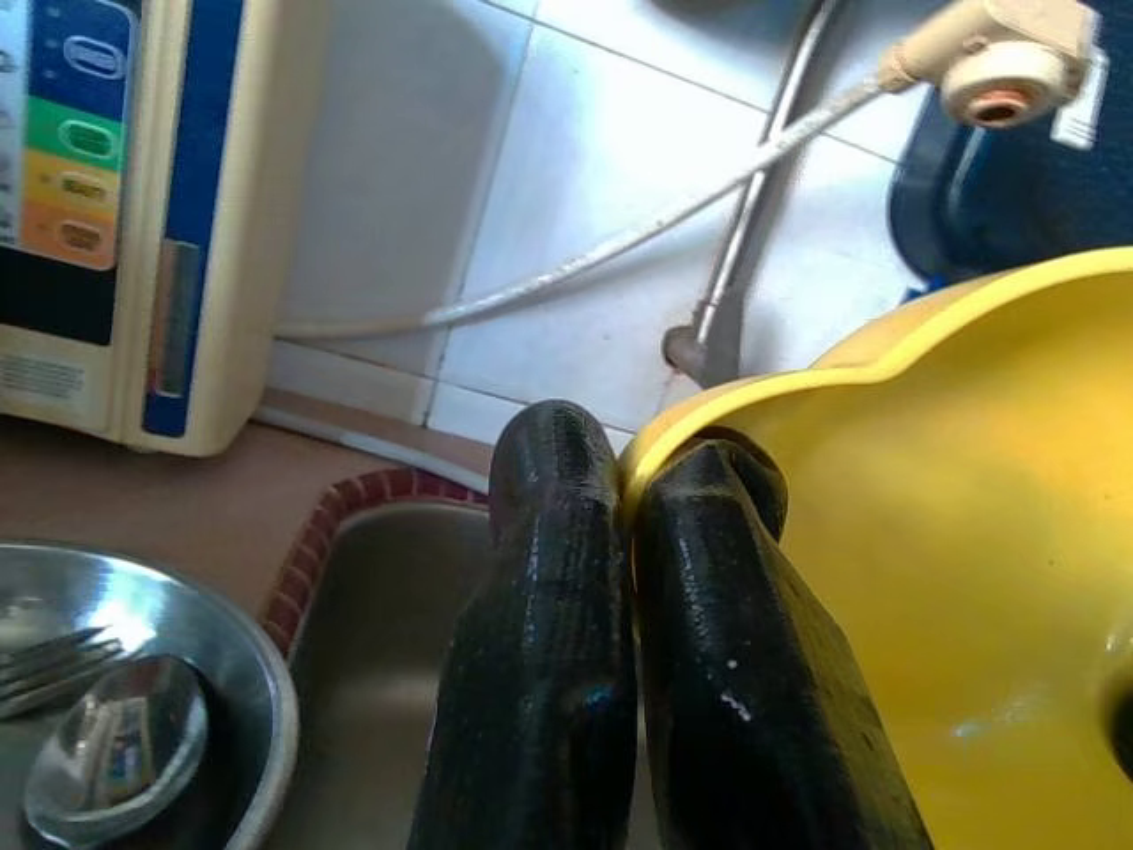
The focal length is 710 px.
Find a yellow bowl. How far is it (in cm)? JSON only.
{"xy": [953, 450], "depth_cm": 13.9}
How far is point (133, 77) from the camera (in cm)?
26.5
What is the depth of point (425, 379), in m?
0.49
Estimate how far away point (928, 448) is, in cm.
13.9
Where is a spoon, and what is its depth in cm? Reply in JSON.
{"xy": [124, 751], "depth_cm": 18.8}
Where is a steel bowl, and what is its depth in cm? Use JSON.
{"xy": [57, 588], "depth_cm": 21.6}
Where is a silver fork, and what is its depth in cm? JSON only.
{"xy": [45, 672], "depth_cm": 20.3}
